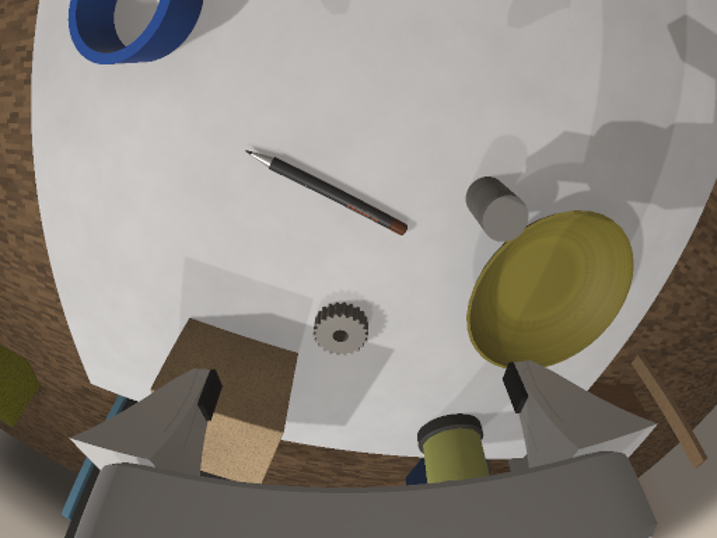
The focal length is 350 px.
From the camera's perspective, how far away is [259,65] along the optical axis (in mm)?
213

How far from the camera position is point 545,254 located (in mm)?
286

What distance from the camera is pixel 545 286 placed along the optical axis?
304 mm

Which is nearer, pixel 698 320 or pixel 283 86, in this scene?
pixel 283 86

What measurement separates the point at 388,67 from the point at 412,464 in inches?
96.58

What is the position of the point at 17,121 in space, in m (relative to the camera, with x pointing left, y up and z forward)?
(1.534, 0.664, 0.930)

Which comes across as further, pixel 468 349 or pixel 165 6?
pixel 468 349

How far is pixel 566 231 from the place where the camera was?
0.882 ft

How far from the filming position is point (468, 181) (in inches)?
10.15

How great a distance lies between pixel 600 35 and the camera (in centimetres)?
18.6

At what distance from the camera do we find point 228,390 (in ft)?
0.923

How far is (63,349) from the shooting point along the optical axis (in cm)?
165.0

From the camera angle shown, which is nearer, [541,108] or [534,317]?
[541,108]

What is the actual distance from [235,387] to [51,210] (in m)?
0.273

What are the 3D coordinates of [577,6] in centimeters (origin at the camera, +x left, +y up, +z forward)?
(-16.8, 20.1, 17.7)

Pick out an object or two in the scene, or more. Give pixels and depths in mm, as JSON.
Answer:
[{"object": "gear", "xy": [340, 321], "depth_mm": 306}, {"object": "bowl", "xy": [551, 289], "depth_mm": 306}, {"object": "cylinder", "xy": [496, 209], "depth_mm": 222}, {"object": "pen", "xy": [331, 192], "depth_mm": 254}, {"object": "box", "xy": [242, 397], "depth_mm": 282}]

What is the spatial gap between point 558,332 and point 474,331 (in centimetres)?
11.0

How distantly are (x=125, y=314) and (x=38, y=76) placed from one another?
0.274 meters
